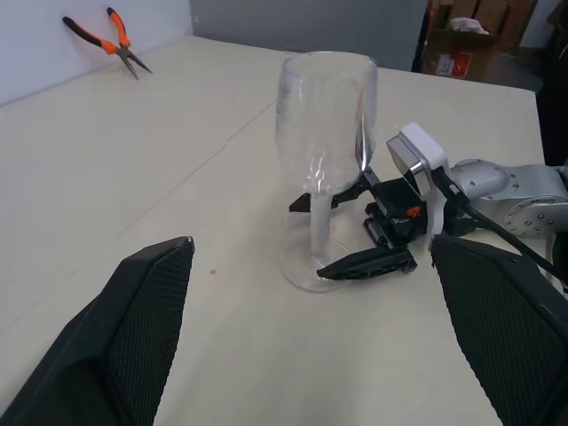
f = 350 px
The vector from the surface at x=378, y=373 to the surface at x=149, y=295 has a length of 222 millimeters.
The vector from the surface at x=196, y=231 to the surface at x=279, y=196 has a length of 101 millimeters.
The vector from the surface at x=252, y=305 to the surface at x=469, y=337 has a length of 221 millimeters.
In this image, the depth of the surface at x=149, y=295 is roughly 72 millimeters.
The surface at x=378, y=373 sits 248 millimeters from the camera.
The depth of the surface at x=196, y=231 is 353 millimeters.
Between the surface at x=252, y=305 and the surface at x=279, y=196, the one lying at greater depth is the surface at x=279, y=196.
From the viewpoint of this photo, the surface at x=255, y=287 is 302 millimeters away.
